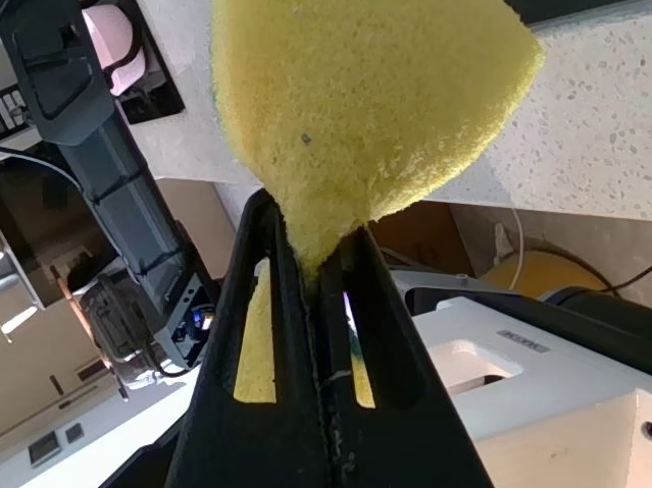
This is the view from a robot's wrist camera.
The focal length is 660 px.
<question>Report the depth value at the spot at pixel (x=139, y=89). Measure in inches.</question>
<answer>Approximately 36.6in.</answer>
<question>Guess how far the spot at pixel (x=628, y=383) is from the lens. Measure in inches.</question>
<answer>I'd estimate 16.7in.</answer>
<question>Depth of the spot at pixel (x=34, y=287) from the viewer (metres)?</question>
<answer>1.526m.</answer>
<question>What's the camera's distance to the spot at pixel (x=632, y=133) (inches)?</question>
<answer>Somewhere near 12.6in.</answer>
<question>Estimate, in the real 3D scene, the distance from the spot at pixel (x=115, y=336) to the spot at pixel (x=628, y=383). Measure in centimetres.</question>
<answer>~131.0cm</answer>
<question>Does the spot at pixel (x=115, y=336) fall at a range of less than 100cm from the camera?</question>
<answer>Nope</answer>
